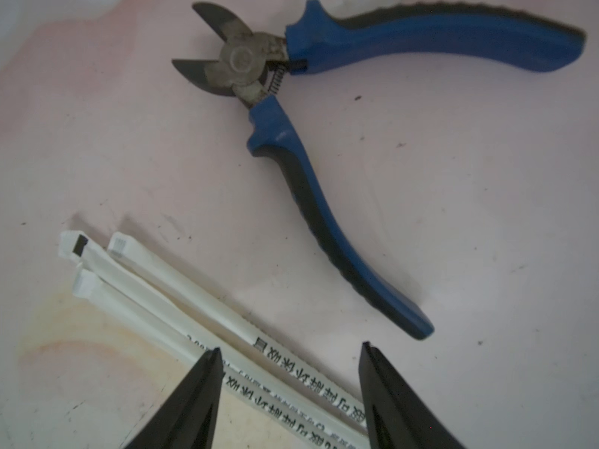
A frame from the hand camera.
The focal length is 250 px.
**Question:** Tell me how far into the scene the surface at (484, 127) sits, measured from the camera. Measure in mm. Format: JSON
**Answer:** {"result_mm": 111}

**Question:** How much distance separates the camera from the surface at (199, 188), in mm? Format: JSON
**Answer:** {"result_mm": 117}

**Question:** How much distance separates the camera from the surface at (223, 414), in mm? Format: JSON
**Answer:** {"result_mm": 125}

**Question:** Depth of the surface at (43, 157) from the viewer, in mm? Format: JSON
**Answer:** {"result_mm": 117}

**Question:** Guess how far the surface at (396, 70) is from the lens. Measure in mm. Format: JSON
**Answer:** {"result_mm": 110}

